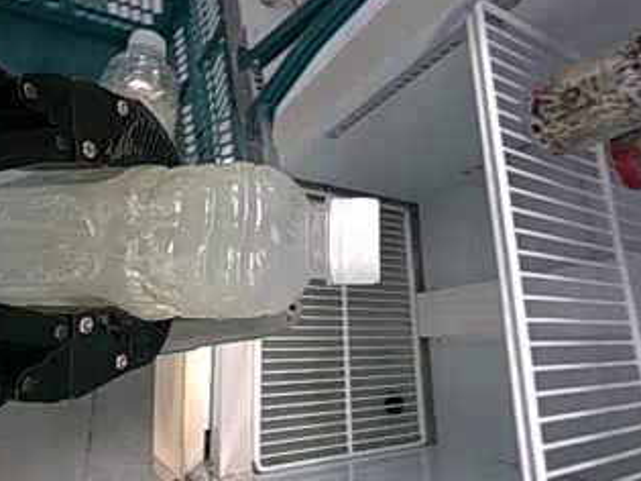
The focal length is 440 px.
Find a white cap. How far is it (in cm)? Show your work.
Location: (355, 212)
Edge pixels: (354, 198), (354, 284)
Size in the image = 284 − 198 = 86 px
Actual size ≈ 3.0 cm
Distance = focal length × actual size / size in the image = 440 × 3.0 / 86 = 15.3 cm
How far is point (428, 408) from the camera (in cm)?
83.2
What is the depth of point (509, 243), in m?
0.320
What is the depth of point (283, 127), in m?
0.651
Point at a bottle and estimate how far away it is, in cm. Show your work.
Location: (192, 241)
Edge pixels: (162, 167), (166, 316)
Size in the image = √((166 − 162)² + (316 − 167)²) = 149 px
Actual size ≈ 5.1 cm
Distance = focal length × actual size / size in the image = 440 × 5.1 / 149 = 15.1 cm
